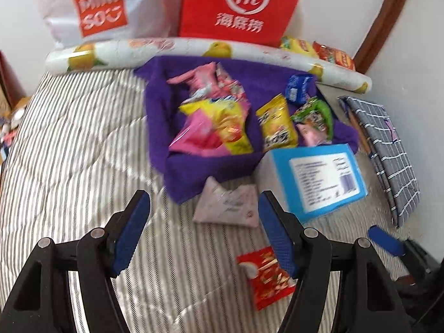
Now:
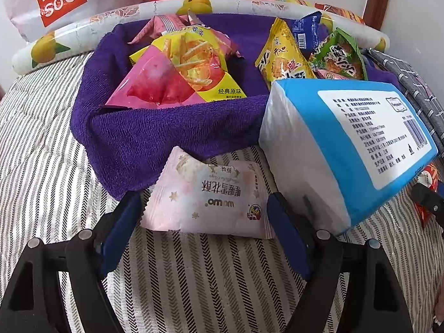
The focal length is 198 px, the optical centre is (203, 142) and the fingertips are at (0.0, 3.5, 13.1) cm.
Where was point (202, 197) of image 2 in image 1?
[224, 207]
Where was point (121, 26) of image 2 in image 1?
[160, 60]
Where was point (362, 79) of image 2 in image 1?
[326, 138]
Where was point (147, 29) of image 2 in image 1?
[186, 77]
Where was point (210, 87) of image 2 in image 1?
[232, 141]
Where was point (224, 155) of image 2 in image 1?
[234, 180]
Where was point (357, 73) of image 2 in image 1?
[326, 129]
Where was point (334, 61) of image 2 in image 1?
[311, 120]
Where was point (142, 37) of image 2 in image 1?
[181, 81]
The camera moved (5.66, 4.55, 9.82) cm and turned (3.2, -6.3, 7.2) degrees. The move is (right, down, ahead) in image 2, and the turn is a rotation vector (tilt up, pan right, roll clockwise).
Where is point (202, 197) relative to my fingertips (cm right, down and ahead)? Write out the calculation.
Match in image 1: (224, 207)
Lens distortion: small
Corrected for the turn = (224, 207) rotated by (-3.2, 6.3, -7.2) degrees = (256, 216)
Disparity in x = 256 - 202 = 54 px
Pixels from centre = 256 - 203 = 53 px
Depth = (focal length * move right - pixels from centre * move ahead) / disparity = (198 * 5.66 - 53 * 9.82) / 54 = (1120.68 - 520.46) / 54 = 600.22 / 54 = 11.1 cm
Right of the camera = (x - centre x) * depth / focal length = (202 - 203) * 11.1 / 198 = -0.1 cm
Down from the camera = (y - centre y) * depth / focal length = (197 - 142) * 11.1 / 198 = 3.1 cm
Offset = (right, down, depth) - fingertips = (-0.1, 3.1, 11.1) - (0.0, 3.5, 13.1) = (-0.1, -0.4, -2.0) cm
Between the fingers? yes
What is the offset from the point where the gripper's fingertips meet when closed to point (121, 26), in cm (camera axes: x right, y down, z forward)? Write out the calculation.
Match in image 1: (160, 60)
Lens distortion: too large to triangulate
Depth by eye: about 21.5 cm
Right of the camera: about -11.0 cm
Down from the camera: about -15.6 cm
Offset = (right, down, depth) - fingertips = (-11.0, -15.6, 21.5) - (0.0, 3.5, 13.1) = (-11.0, -19.1, 8.4) cm
Between the fingers? no
